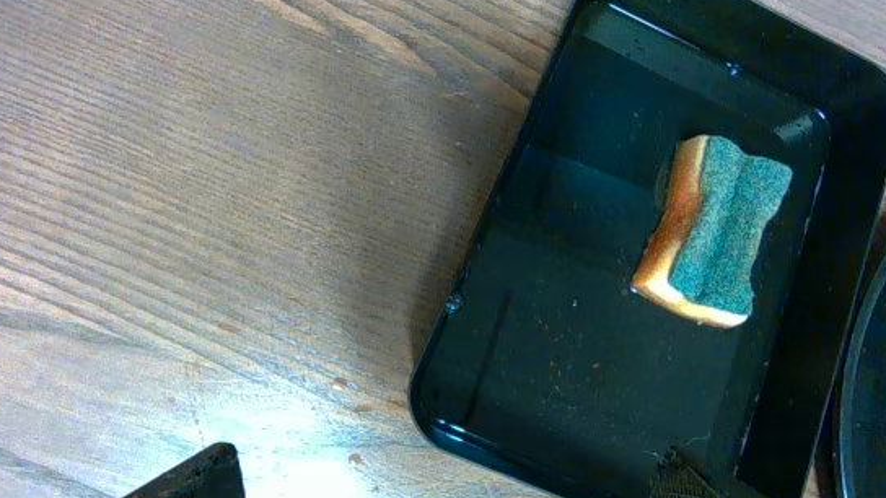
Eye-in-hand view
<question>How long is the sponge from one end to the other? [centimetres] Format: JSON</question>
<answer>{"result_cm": 9.1}</answer>
